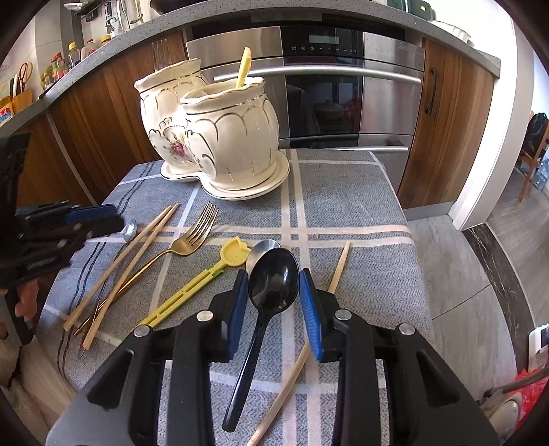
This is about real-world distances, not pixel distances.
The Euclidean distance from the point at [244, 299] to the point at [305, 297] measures 3.1 centimetres.
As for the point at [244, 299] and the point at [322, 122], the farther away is the point at [322, 122].
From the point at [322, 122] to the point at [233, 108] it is 39.6 centimetres.
